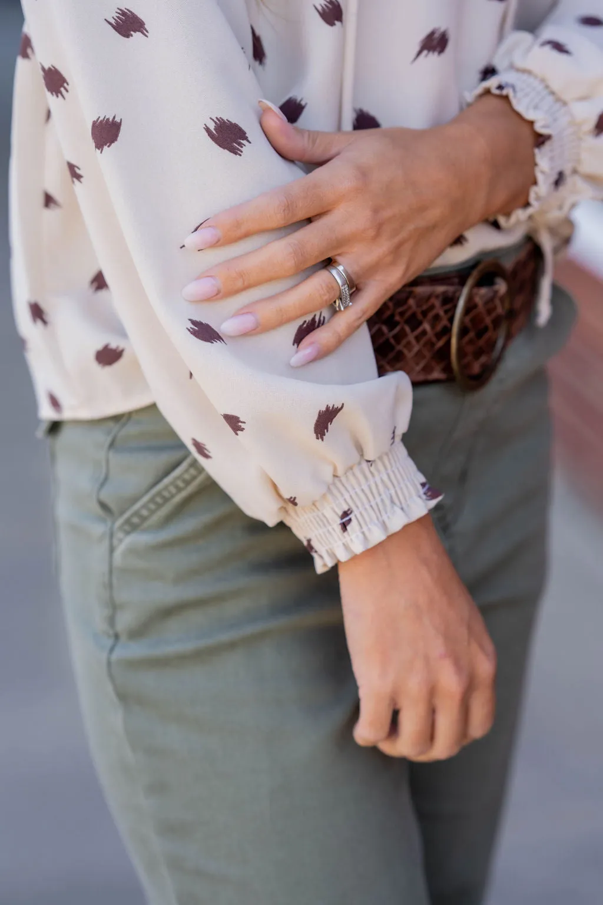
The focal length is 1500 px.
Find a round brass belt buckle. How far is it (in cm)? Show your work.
Pixel: (459, 324)
Opposite edges: (469, 391), (491, 258)
Size in pixels = √((491 − 469)² + (391 − 258)²) = 135 px
Real size ≈ 7.6 cm
Depth = focal length × real size / size in pixels = 1500 × 7.6 / 135 = 84.4 cm
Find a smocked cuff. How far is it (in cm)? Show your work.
Pixel: (363, 508)
Opposite edges: (303, 542), (422, 475)
Size in pixels = √((422 − 303)² + (542 − 475)²) = 137 px
Real size ≈ 7.0 cm
Depth = focal length × real size / size in pixels = 1500 × 7.0 / 137 = 76.6 cm
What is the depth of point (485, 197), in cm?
82.6
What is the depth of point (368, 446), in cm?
76.2
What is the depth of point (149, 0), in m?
0.710
